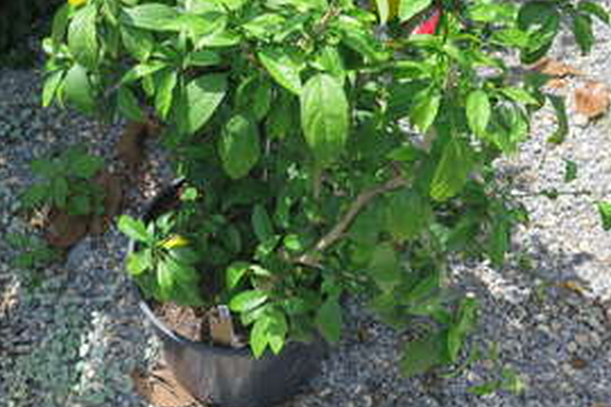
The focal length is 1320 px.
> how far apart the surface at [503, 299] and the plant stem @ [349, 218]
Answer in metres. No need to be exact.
~0.62 m
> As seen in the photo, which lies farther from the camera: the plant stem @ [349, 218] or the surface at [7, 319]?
The surface at [7, 319]
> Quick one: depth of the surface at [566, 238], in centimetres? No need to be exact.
~221 cm
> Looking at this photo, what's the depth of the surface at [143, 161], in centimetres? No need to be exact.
~233 cm
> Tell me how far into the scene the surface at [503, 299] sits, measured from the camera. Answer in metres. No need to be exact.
~2.10 m
